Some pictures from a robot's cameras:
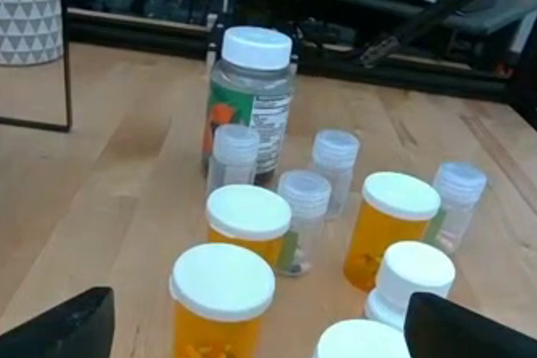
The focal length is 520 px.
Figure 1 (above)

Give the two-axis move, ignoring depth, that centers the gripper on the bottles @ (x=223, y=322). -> Shift it 0.3 in left and 2.4 in down.
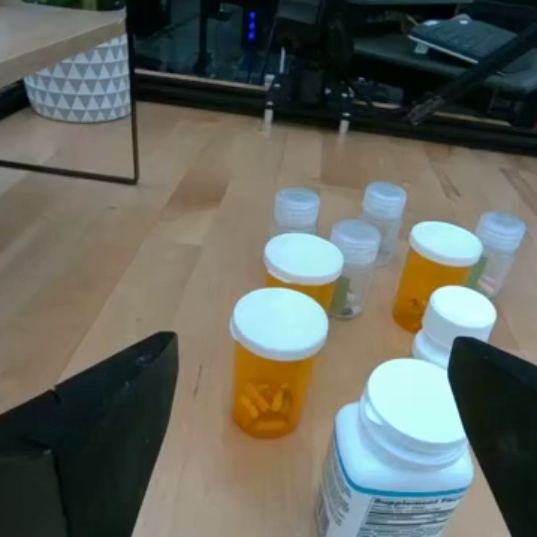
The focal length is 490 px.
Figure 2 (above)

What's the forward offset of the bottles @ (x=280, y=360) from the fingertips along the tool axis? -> 4.1 in or so.
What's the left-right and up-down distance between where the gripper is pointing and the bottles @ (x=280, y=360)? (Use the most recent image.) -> Slide 0.3 in left and 2.4 in down.
